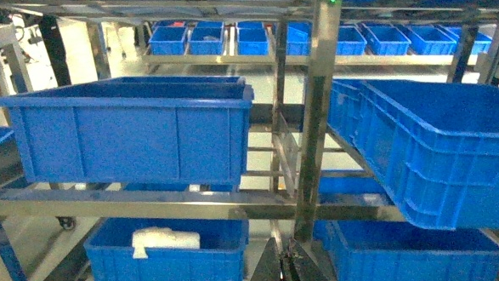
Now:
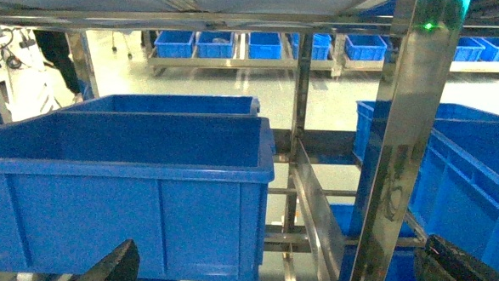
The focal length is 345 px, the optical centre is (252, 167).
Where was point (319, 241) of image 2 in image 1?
[290, 174]
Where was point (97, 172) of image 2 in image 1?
[135, 102]
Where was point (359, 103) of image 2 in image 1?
hidden
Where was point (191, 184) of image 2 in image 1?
[197, 110]
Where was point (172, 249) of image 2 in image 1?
[184, 159]
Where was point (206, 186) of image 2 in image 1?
[207, 111]
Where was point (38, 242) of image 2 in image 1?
[91, 157]
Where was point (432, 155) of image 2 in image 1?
[367, 102]
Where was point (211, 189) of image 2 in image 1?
[210, 114]
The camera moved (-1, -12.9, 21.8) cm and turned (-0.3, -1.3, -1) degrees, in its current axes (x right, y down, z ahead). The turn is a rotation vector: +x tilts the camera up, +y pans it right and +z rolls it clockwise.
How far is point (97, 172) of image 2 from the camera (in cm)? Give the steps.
In image 1: (135, 102)
Lens distortion: small
With the camera's turn undone = (135, 102) rotated by (0.3, 1.3, 1) degrees = (145, 99)
Parallax in y = 99 - 172 = -73 px
Pixels from centre = 99 - 167 = -68 px
Depth = (focal length × move down - pixels from centre × move ahead) / parallax = (345 × (-12.9) - (-68) × 21.8) / (-73) = (-4450.5 - (-1482.4)) / (-73) = -2968.1 / (-73) = 40.7 cm
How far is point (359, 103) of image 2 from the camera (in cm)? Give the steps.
In image 1: hidden, so can't triangulate
Depth by eye ≈ 103.9 cm
